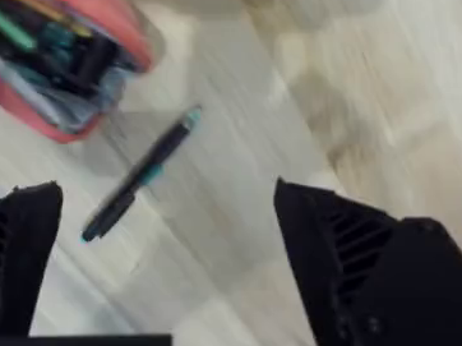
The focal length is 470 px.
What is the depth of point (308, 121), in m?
0.354
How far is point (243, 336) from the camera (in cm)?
43.3
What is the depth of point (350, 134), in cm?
35.8
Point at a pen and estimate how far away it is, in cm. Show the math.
Position in the image: (147, 169)
Opposite edges: (85, 240), (201, 108)
Size in the image = sqrt((201 - 85)**2 + (240 - 108)**2) = 176 px
Real size ~ 14.3 cm
Distance from the camera = focal length * real size / size in the image = 470 * 14.3 / 176 = 38.2 cm
